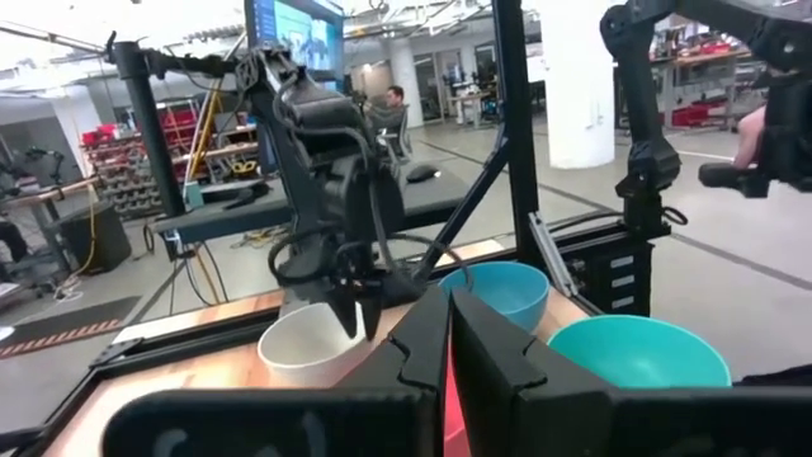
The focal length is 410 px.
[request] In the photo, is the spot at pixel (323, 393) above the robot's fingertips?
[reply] No.
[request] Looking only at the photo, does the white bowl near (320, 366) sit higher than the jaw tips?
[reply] No.
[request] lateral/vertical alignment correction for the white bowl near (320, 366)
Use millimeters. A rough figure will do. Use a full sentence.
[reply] In the plane perpendicular to the gripper's axis, the tool must move to align with the white bowl near (320, 366) by 109 mm to the left and 235 mm down.
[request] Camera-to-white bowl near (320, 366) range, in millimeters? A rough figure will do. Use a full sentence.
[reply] Looking through the camera, the white bowl near (320, 366) is about 448 mm away.
